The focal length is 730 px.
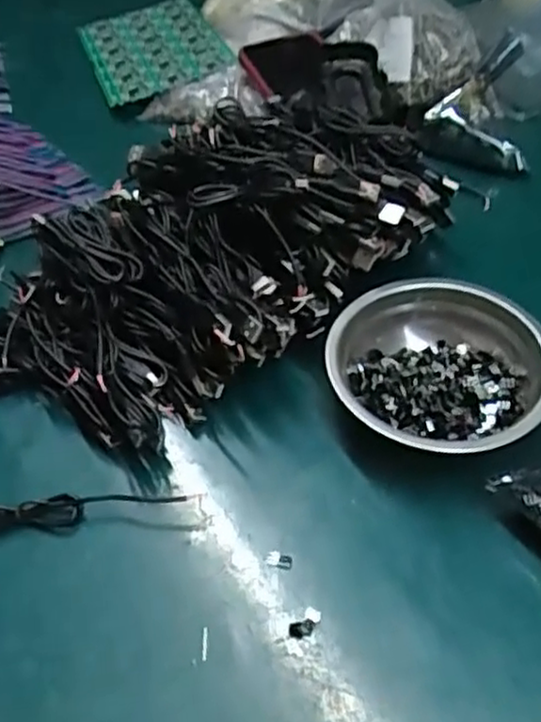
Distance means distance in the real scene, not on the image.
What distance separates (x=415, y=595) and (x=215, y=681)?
0.351 feet

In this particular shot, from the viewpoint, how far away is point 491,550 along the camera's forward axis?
38.3 centimetres

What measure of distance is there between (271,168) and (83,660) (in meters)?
0.307

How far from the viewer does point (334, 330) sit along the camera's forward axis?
0.451 meters

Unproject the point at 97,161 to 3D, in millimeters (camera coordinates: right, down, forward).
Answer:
(-181, -209, 752)

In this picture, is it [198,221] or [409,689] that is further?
[198,221]

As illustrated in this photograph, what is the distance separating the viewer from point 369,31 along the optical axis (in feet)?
2.202

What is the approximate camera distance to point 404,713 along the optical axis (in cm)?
34.2

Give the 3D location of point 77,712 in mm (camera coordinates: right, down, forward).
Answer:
(-90, 164, 341)

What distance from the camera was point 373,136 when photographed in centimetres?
51.4

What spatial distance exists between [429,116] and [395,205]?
0.193 metres

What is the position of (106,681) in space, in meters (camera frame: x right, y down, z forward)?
(-0.079, 0.154, 0.350)

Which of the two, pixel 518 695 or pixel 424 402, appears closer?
pixel 518 695

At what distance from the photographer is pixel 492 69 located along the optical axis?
616 millimetres

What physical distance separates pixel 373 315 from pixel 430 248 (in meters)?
0.155

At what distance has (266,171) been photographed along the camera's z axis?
0.464 m

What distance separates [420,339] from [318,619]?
0.195m

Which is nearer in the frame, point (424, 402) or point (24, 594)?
point (24, 594)

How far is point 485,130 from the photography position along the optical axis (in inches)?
24.28

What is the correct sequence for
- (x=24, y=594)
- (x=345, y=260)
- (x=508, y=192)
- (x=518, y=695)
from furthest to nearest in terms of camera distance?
(x=508, y=192), (x=345, y=260), (x=24, y=594), (x=518, y=695)

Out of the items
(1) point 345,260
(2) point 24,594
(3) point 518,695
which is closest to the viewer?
(3) point 518,695

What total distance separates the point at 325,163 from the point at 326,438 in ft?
0.586

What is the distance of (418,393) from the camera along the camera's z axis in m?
0.440
